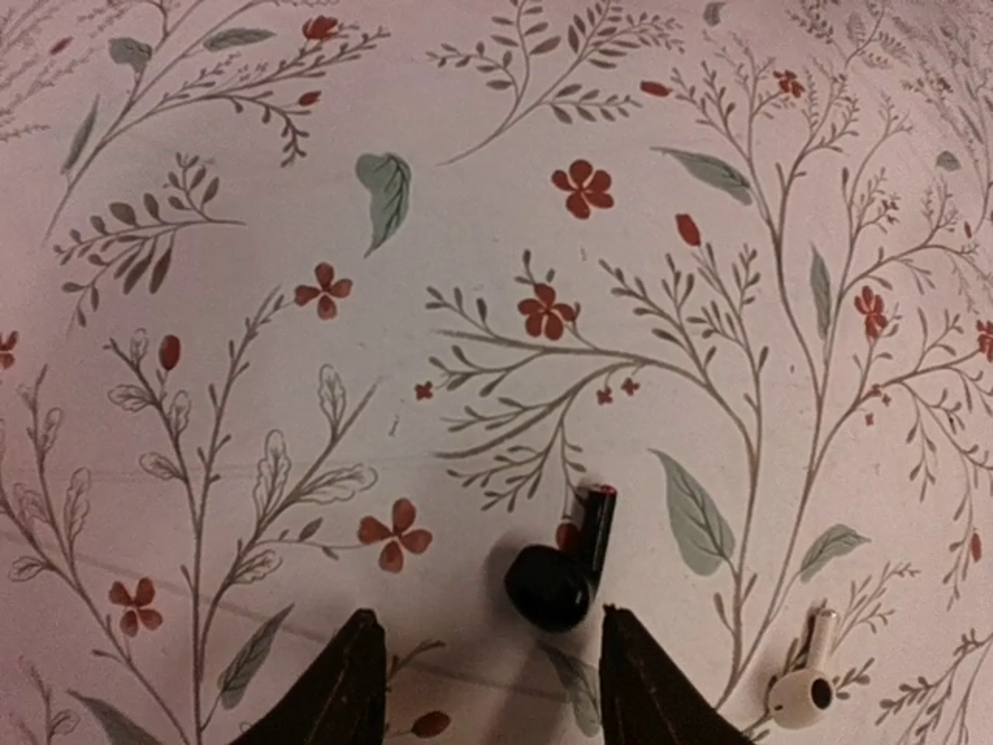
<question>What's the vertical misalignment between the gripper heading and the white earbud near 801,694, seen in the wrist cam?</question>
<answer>down by 19 millimetres</answer>
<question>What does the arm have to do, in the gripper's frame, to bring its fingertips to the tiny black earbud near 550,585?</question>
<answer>right by 11 millimetres, then up by 6 millimetres, then forward by 7 millimetres</answer>
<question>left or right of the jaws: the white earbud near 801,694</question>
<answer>right</answer>
